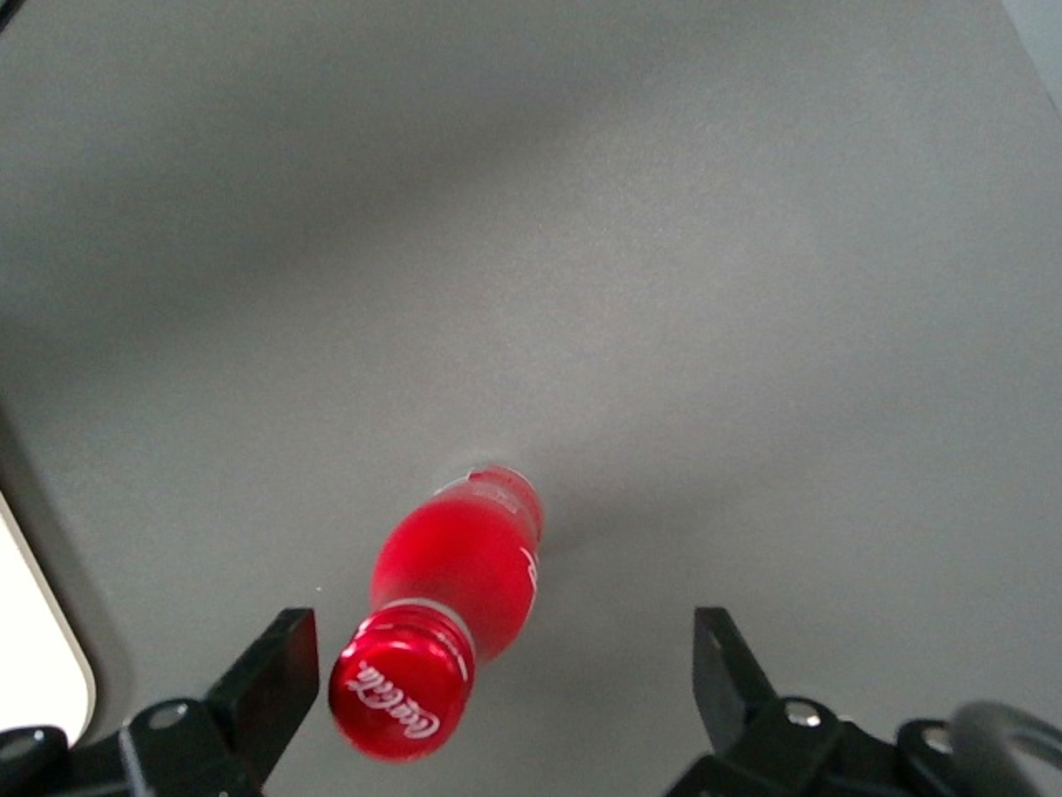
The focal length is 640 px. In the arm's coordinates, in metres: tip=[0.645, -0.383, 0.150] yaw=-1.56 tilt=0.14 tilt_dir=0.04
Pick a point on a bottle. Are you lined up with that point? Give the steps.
Bottle: at (455, 576)
Where the gripper would land: (500, 610)
Offset right in the image ≈ -0.011 m
Offset up in the image ≈ 0.009 m
Image right, in the arm's axes = (cos(yaw), sin(yaw)) = (cos(-1.56), sin(-1.56)) = (0.011, -1.000)
Image up, in the arm's axes = (-sin(yaw), cos(yaw)) = (1.000, 0.011)
Move = offset right × image right + offset up × image up = -0.011 × (0.011, -1.000) + 0.009 × (1.000, 0.011) = (0.009, 0.011) m
Target = tip + move = (0.645, -0.383) + (0.009, 0.011) = (0.654, -0.372) m
Length of the move = √(0.009² + 0.011²) = 0.014 m
Lined up (within 0.02 m)? 0.014 < 0.02, so yes
